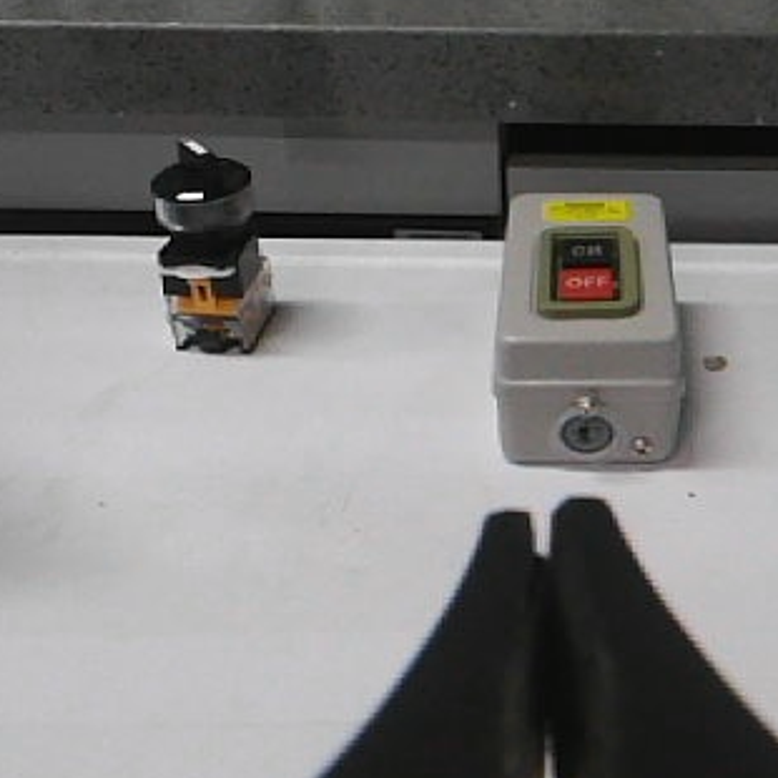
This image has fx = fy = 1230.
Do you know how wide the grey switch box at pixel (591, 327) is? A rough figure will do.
0.06 meters
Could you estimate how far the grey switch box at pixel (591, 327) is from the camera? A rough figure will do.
0.38 meters
